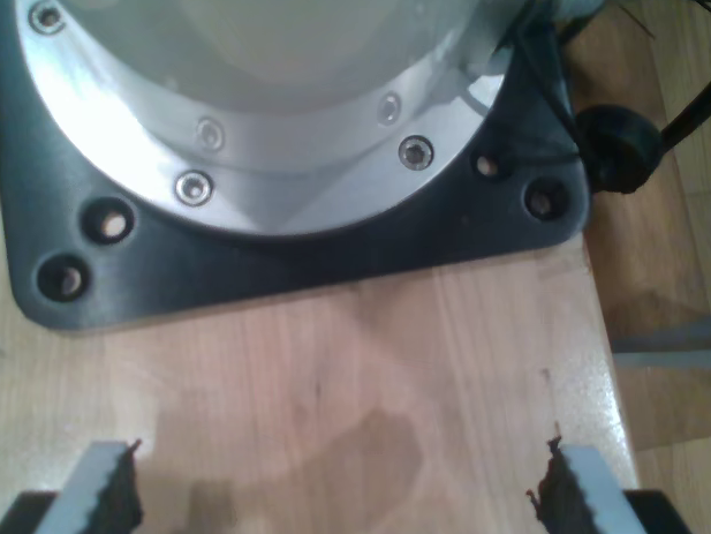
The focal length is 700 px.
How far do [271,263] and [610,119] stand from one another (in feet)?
0.32

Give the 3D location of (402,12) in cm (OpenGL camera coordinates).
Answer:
(0.5, 2.9, -7.9)

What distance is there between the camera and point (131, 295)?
0.17 meters

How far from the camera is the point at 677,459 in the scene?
37.56 inches

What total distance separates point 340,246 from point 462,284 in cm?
3.9

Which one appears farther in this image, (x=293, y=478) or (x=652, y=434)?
(x=652, y=434)

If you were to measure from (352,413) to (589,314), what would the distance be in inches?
2.68

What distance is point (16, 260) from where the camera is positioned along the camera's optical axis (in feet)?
0.55

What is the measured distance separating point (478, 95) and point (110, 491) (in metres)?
0.12

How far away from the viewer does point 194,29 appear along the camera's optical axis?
0.08 meters

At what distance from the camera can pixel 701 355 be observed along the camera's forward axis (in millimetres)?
547

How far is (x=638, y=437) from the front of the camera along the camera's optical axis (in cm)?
95.4

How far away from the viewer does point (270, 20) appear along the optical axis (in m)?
0.07

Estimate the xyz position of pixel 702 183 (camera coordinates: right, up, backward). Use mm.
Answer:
(496, 118, -1011)

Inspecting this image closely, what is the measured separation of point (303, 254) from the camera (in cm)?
16.3

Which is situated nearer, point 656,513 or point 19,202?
point 656,513

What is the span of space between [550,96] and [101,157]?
10.8 cm

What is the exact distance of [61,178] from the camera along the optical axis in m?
0.17

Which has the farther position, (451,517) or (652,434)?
(652,434)

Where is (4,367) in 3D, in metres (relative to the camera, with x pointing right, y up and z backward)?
(-0.085, -0.024, -0.172)

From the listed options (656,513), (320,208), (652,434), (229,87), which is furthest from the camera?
(652,434)

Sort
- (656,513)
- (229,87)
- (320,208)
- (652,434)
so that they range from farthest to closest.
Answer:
1. (652,434)
2. (320,208)
3. (656,513)
4. (229,87)

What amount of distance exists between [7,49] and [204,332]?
0.08 metres
